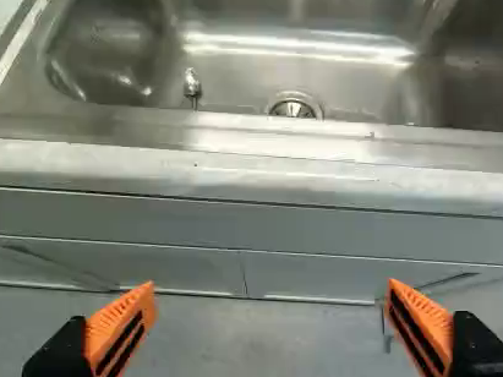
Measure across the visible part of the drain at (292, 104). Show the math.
Real size ≈ 9.4 cm
Edge pixels: (270, 103), (320, 106)
Size in pixels = √((320 - 270)² + (106 - 103)²) = 50 px
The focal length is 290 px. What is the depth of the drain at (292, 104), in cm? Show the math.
Distance from the camera = focal length × real size / size in pixels = 290 × 9.4 / 50 = 54.5 cm
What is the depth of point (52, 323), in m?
0.988
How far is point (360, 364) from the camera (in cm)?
98.5
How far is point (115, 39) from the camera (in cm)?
39.6
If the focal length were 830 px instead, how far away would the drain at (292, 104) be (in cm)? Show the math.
Distance from the camera = focal length × real size / size in pixels = 830 × 9.4 / 50 = 156.0 cm
